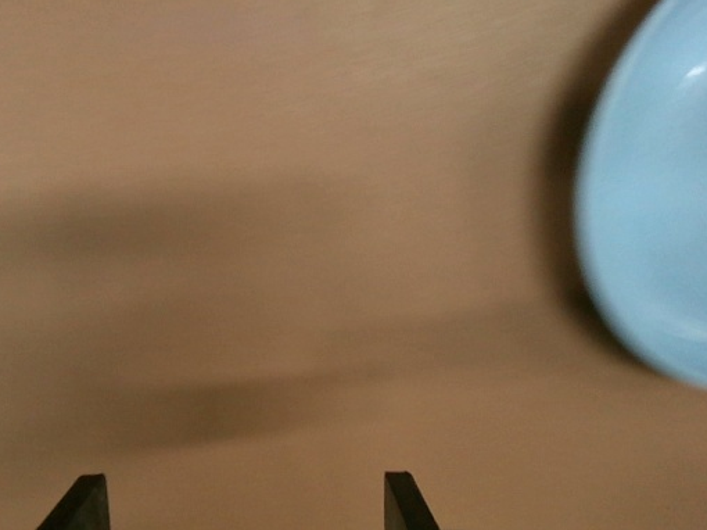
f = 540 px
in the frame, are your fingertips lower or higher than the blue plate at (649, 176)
In the frame, the fingertips appear lower than the blue plate at (649, 176).
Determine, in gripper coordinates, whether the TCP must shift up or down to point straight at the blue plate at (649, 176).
Shift up.
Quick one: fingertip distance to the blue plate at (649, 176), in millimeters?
208 mm in a straight line.
